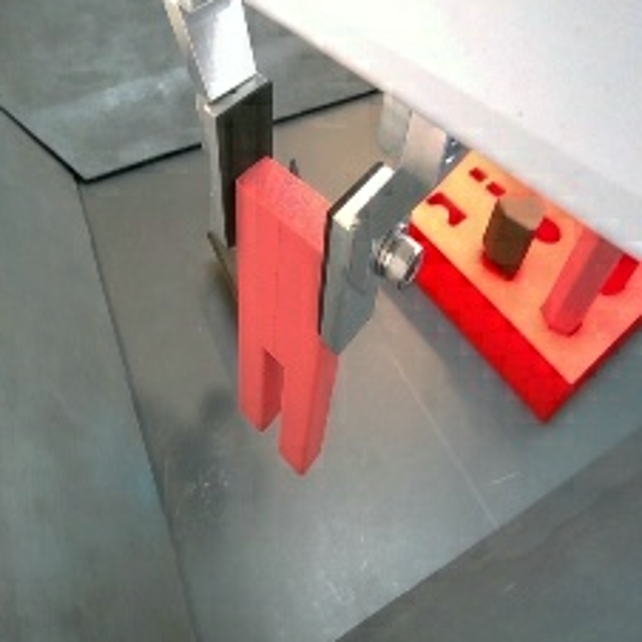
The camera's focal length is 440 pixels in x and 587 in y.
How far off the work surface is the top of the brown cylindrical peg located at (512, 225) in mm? 100 mm.
